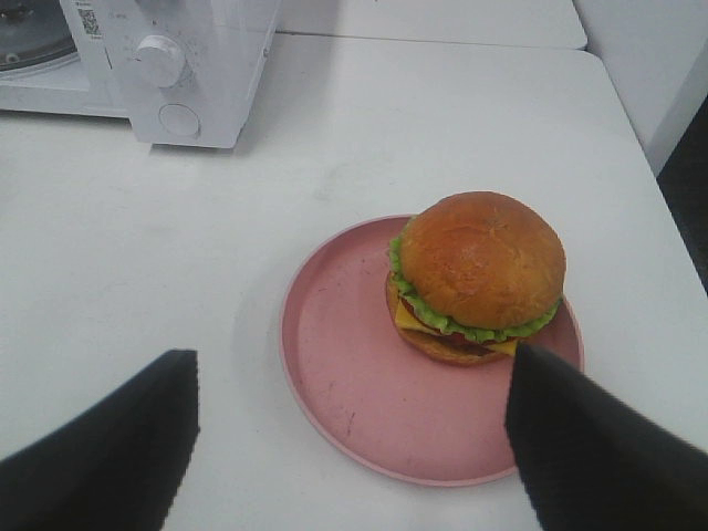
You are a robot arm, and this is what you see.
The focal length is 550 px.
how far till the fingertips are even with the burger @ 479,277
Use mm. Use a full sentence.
The gripper's remaining advance to be level with the burger @ 479,277 is 197 millimeters.
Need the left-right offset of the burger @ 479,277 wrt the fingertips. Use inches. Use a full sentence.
Measured sideways from the fingers, the position of the burger @ 479,277 is 3.1 inches right.
